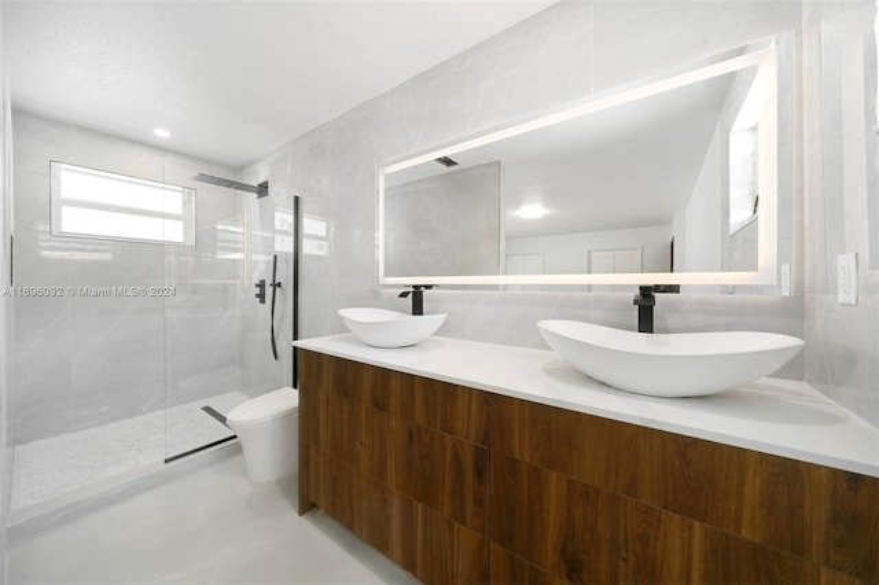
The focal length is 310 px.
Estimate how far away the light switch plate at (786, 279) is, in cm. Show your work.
Edge pixels: (785, 263), (786, 296)
Actual size: about 9.7 cm
Apparent size = sqrt((786 - 785)^2 + (296 - 263)^2) = 33 px
Distance = focal length * actual size / apparent size = 310 * 9.7 / 33 = 91.1 cm
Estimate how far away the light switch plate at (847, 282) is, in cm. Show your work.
Edge pixels: (847, 253), (847, 305)
Actual size: about 12.1 cm
Apparent size = 305 - 253 = 52 px
Distance = focal length * actual size / apparent size = 310 * 12.1 / 52 = 72.1 cm
